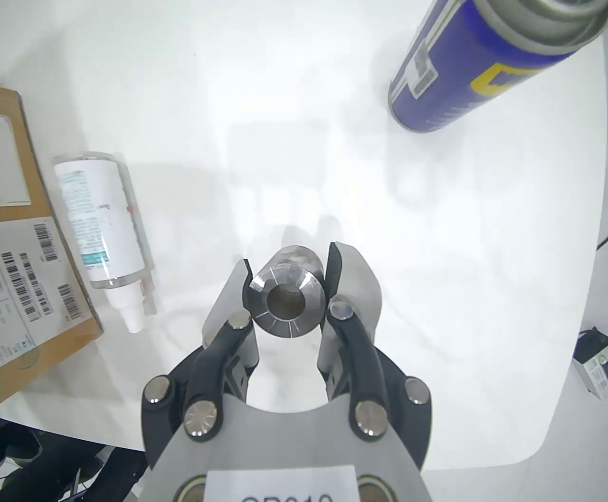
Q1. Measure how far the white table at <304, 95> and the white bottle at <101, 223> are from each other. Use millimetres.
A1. 163 millimetres.

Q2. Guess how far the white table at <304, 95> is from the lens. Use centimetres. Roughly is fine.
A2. 14 centimetres.

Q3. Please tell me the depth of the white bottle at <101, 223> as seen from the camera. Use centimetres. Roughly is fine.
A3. 16 centimetres.

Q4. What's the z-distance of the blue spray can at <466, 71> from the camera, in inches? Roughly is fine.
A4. 3 inches.

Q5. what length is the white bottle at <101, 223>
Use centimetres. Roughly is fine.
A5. 14 centimetres.

